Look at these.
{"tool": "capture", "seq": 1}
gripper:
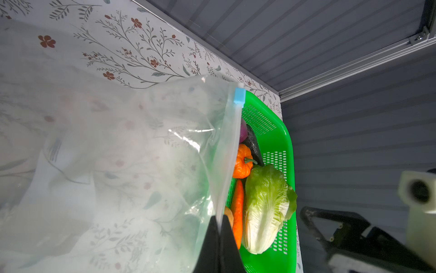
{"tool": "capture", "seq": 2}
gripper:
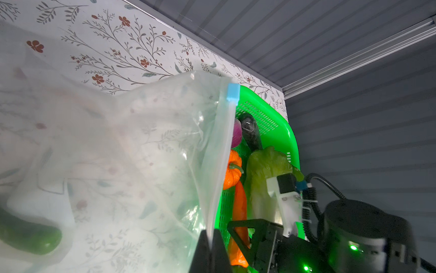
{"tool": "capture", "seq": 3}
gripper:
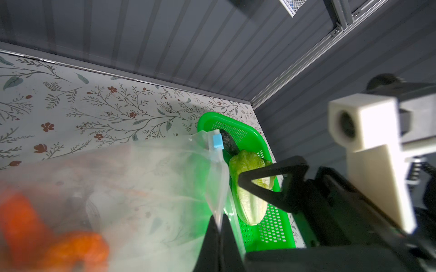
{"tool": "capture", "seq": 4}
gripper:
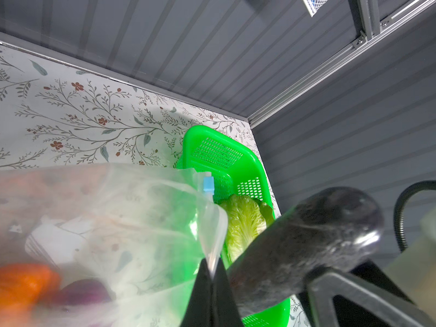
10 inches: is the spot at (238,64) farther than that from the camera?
yes
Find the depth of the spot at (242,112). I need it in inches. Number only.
31.3
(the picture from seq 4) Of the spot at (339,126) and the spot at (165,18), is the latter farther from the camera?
no
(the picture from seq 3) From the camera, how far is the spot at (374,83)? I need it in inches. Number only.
4.3
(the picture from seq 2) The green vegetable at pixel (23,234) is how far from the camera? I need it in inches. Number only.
6.7
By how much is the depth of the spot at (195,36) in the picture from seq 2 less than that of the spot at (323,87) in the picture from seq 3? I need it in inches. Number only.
7.0
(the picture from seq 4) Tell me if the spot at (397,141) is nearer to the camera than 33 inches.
yes
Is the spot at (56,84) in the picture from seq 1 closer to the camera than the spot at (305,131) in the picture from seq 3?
yes
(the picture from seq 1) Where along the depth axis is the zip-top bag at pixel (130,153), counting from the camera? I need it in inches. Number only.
9.9
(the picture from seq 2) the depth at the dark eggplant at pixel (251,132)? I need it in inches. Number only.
16.0
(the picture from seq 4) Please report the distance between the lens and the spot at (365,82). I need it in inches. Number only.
23.0
